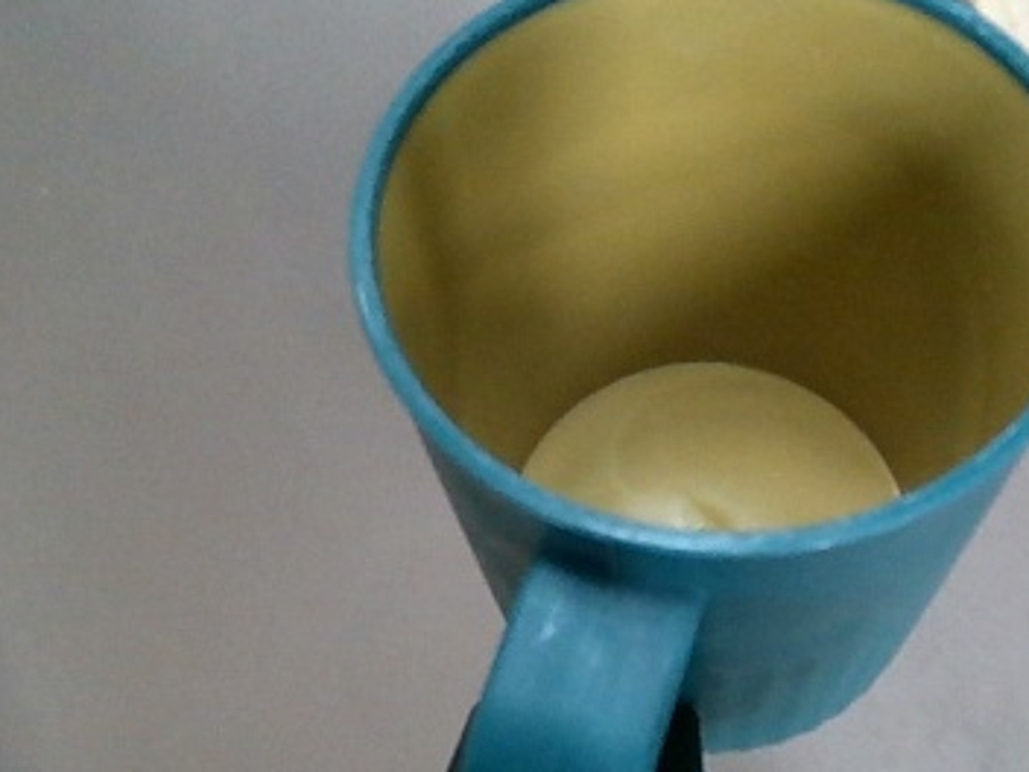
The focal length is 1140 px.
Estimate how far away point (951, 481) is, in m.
0.108
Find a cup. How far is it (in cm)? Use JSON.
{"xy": [779, 162], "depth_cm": 16.6}
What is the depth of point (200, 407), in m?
0.421
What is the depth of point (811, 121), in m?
0.158
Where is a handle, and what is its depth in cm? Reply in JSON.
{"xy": [565, 741], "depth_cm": 11.3}
